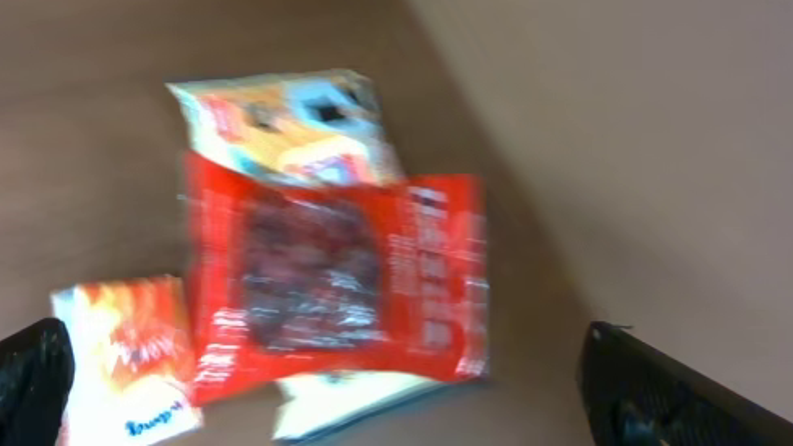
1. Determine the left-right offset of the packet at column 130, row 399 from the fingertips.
left by 96 millimetres
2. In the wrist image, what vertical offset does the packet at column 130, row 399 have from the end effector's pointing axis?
down by 145 millimetres
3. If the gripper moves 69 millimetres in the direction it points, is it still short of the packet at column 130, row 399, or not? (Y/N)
Y
